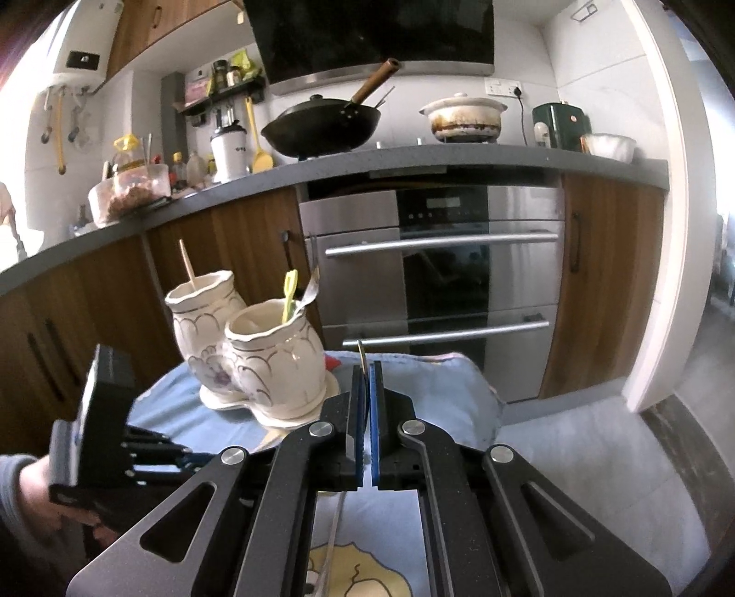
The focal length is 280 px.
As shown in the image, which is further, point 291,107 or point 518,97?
point 518,97

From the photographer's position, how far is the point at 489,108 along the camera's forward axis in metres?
0.61

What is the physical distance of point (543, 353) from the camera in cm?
65.3

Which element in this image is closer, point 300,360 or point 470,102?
point 300,360

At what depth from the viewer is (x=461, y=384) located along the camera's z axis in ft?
0.96

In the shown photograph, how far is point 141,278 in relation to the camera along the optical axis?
59.1cm

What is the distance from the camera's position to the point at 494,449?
66 millimetres

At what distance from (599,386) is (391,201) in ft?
2.98

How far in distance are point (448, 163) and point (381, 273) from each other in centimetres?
27.0

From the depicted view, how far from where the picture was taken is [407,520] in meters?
0.16

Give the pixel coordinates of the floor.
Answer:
[597, 459]

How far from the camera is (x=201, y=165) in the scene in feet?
3.09

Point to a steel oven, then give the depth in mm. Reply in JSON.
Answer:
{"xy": [440, 275], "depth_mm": 597}

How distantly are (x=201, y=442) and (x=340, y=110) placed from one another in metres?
0.73

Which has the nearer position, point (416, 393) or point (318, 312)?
point (416, 393)

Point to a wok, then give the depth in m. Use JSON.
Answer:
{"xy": [321, 123], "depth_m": 0.621}

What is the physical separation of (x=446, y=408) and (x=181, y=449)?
0.26 m

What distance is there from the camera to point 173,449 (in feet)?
0.59

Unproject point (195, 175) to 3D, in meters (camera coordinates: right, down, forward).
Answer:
(-0.712, -0.528, 0.923)

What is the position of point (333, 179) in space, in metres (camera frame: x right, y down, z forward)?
(-0.078, -0.279, 0.593)

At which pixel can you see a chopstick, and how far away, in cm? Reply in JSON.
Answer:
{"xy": [187, 266], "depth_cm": 29.1}
